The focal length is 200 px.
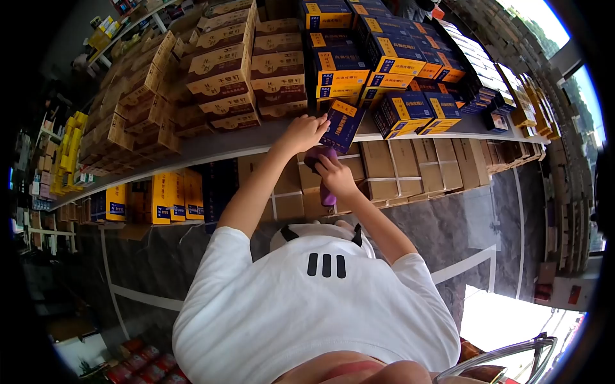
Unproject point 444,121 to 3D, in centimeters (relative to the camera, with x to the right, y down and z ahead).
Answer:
(39.8, -20.9, 46.3)

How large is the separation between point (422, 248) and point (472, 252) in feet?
2.44

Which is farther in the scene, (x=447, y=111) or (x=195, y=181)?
(x=195, y=181)

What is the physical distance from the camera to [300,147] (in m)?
0.41

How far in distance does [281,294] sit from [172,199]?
1.16 metres

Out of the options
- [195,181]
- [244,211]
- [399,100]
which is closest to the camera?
[244,211]

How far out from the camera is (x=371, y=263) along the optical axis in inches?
12.28

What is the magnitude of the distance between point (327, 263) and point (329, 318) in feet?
0.35

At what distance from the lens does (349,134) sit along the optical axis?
48.6cm

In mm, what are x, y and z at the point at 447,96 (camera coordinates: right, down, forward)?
(435, -305, 463)

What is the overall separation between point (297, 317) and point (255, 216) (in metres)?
0.24

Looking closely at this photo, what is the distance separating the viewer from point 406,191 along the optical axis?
2.668 ft

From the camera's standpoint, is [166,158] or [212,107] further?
[166,158]

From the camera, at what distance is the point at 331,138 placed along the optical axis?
0.49 meters

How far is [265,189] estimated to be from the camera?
39.5cm

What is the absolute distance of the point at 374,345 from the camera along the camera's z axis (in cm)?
15.7

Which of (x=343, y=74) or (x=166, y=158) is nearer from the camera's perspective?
(x=343, y=74)

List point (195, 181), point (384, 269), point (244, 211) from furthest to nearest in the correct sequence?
1. point (195, 181)
2. point (244, 211)
3. point (384, 269)

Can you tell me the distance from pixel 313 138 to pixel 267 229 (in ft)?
4.06

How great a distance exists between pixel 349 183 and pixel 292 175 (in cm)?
40.1

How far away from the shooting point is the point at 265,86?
43.1 centimetres

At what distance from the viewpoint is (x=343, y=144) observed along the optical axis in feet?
1.60

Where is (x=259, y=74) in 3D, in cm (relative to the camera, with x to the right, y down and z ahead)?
(-12.4, -27.9, 39.8)
